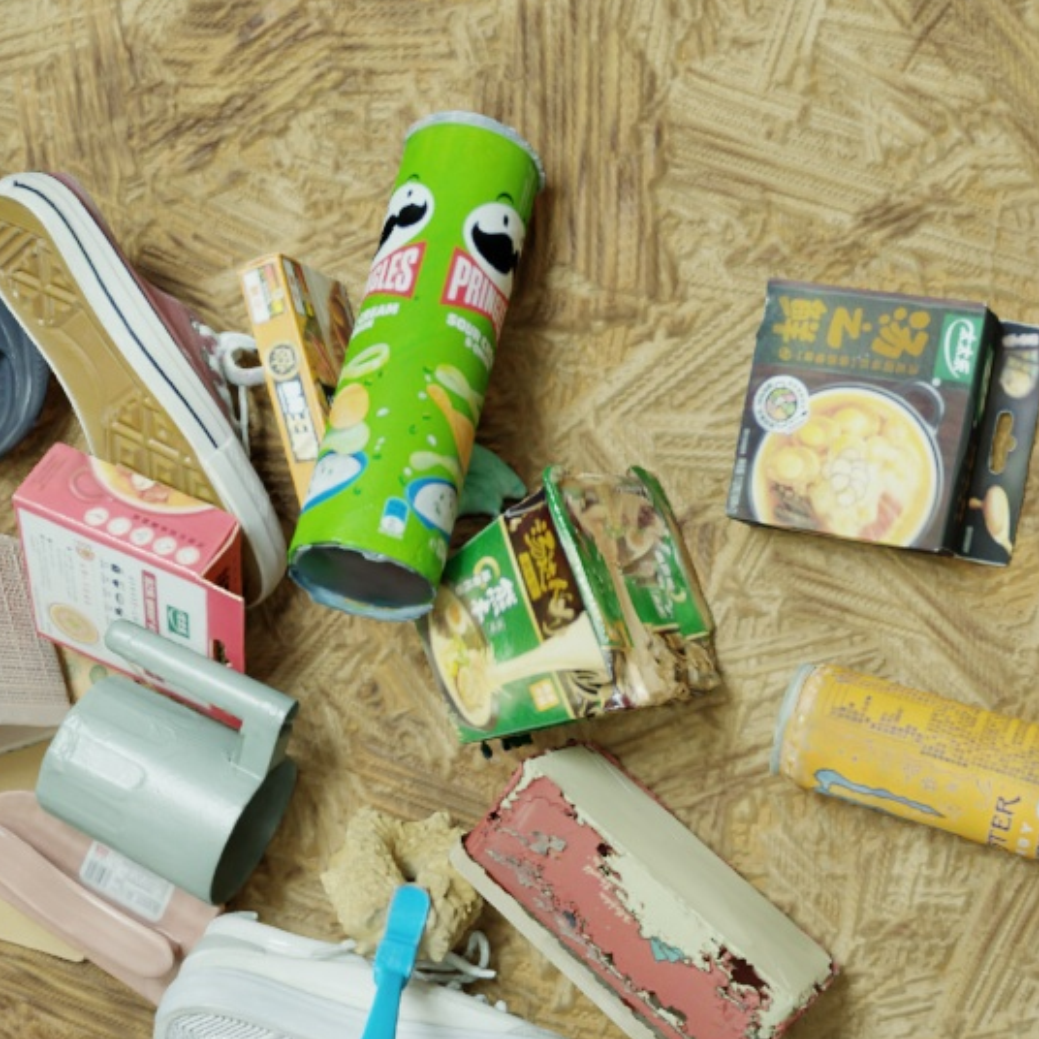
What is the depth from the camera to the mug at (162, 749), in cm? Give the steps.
Edge pixels: (63, 720), (278, 827)
Actual span across the line of sight ≈ 11.9 cm
Apparent span = √((278 − 63)² + (827 − 720)²) = 240 px
Focal length ≈ 1780 px
Depth = focal length × actual span / apparent span = 1780 × 11.9 / 240 = 88.3 cm
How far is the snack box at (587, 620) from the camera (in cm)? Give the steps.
Edge pixels: (424, 648), (690, 559)
Actual span across the line of sight ≈ 13.1 cm
Apparent span = √((690 − 424)² + (648 − 559)²) = 280 px
Depth = focal length × actual span / apparent span = 1780 × 13.1 / 280 = 83.3 cm
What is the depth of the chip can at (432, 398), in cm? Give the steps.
Edge pixels: (490, 117), (348, 611)
Actual span across the line of sight ≈ 23.8 cm
Apparent span = √((490 − 348)² + (611 − 117)²) = 514 px
Depth = focal length × actual span / apparent span = 1780 × 23.8 / 514 = 82.4 cm
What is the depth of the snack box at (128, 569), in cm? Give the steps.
Edge pixels: (71, 447), (73, 696)
Actual span across the line of sight ≈ 12.4 cm
Apparent span = √((73 − 71)² + (696 − 447)²) = 249 px
Depth = focal length × actual span / apparent span = 1780 × 12.4 / 249 = 88.6 cm
